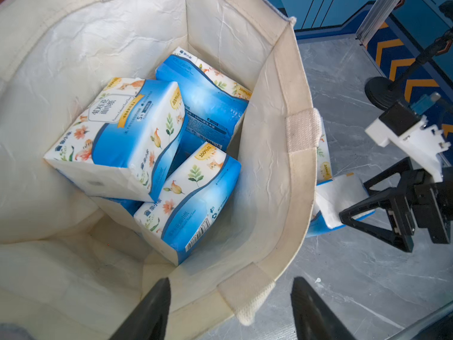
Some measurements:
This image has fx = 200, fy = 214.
- What's the span of the tissue pack at x=114, y=152 along its longest direction? (in centimetres) Roughly is fine.
- 16cm.
- how far away is the tissue pack at x=114, y=152 from the camera in this shot
(in centimetres) Roughly is fine.
- 19cm.
